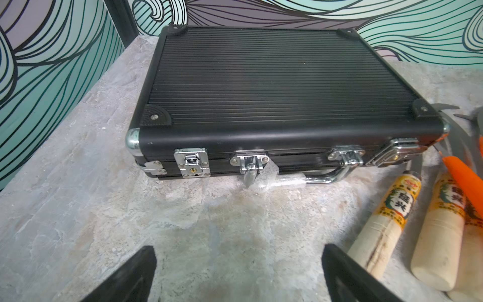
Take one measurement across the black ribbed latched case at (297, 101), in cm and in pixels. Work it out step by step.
True size ≈ 28.2 cm
Endpoints: (138, 101), (425, 101)
Size in pixels = 425 − 138 = 287 px
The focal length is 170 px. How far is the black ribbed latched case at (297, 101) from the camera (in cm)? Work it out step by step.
Distance from the camera = focal length × true size / size in pixels = 170 × 28.2 / 287 = 16.7 cm
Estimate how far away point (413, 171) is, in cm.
19.0
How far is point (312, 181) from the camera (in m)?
0.175
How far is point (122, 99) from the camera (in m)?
0.247
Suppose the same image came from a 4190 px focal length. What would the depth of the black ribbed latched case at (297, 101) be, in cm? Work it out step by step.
Distance from the camera = focal length × true size / size in pixels = 4190 × 28.2 / 287 = 411.7 cm
